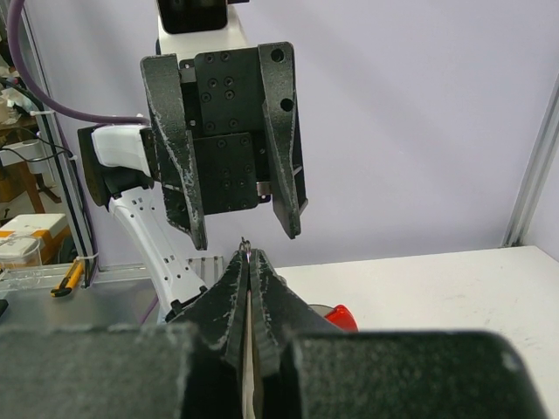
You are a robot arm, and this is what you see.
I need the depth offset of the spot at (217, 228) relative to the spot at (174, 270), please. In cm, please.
Estimated 31.7 cm.
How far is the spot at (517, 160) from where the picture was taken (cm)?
The camera is 88.0 cm from the spot at (517, 160).
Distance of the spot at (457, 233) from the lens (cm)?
The depth is 95.0 cm.
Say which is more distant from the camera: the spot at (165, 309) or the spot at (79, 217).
My answer is the spot at (79, 217).
